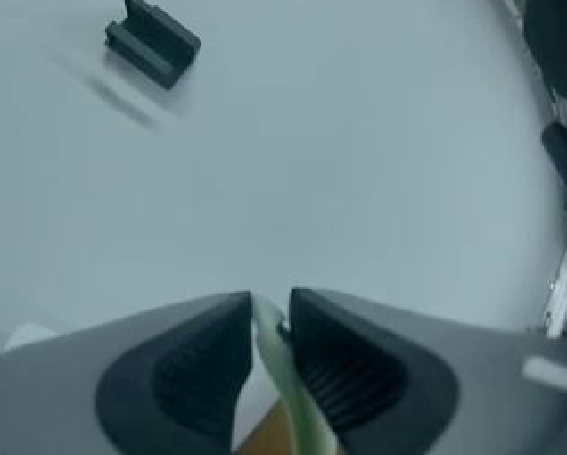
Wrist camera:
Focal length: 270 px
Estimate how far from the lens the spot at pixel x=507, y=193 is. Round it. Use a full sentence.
The range from the camera to the spot at pixel x=507, y=193 is 123 cm.
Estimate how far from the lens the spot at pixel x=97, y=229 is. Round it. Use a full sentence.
The range from the camera to the spot at pixel x=97, y=229 is 49 cm.
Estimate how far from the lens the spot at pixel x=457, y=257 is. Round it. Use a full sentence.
The range from the camera to the spot at pixel x=457, y=257 is 108 cm.
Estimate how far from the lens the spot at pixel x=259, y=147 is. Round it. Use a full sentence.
The range from the camera to the spot at pixel x=259, y=147 is 58 cm.
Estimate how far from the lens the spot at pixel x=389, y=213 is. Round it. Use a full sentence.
The range from the camera to the spot at pixel x=389, y=213 is 81 cm.
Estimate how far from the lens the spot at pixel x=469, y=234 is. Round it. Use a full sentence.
The range from the camera to the spot at pixel x=469, y=234 is 109 cm.
